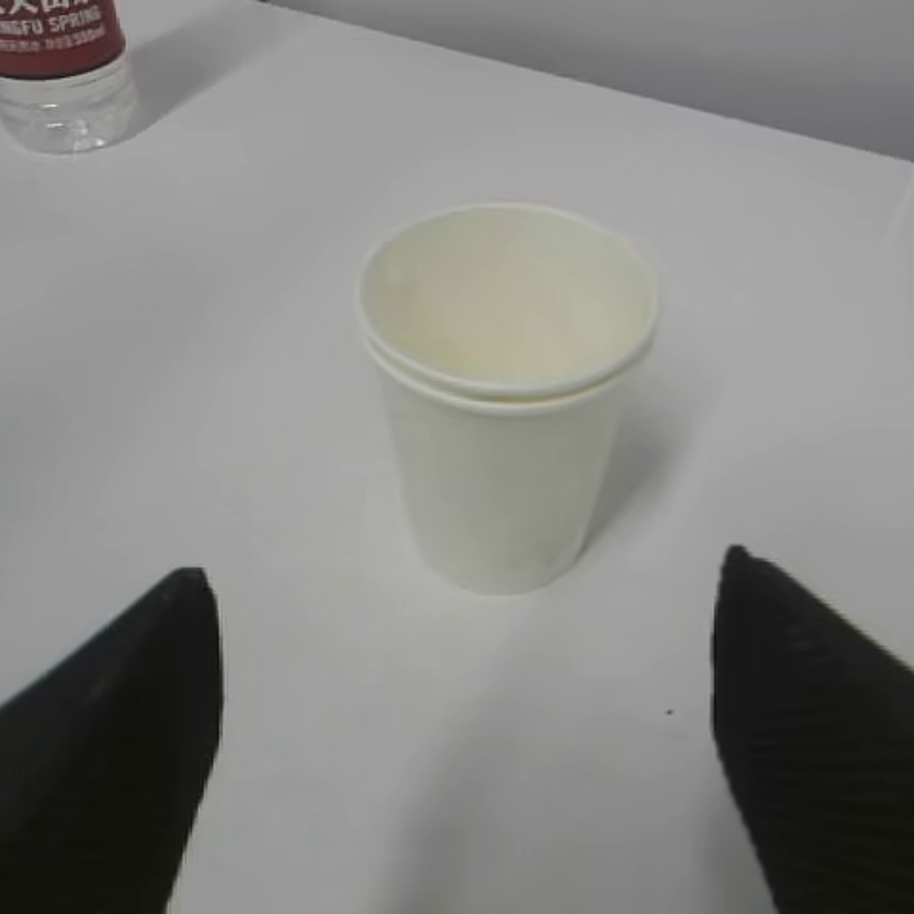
If the gripper traveled in a straight line from the camera to each object, which trip would be shorter, the cup or the bottle located at (50, 56)? -> the cup
Is it wrong to say the bottle located at (50, 56) isn't to the right of the cup? -> no
Project the centers of the cup and the bottle located at (50, 56) onto the image's horizontal axis. Which end of the resulting interval, left or right, comes from the bottle located at (50, 56)? -> left
Discarding the one that sits higher in the picture, which of the bottle located at (50, 56) or the cup is kept? -> the cup
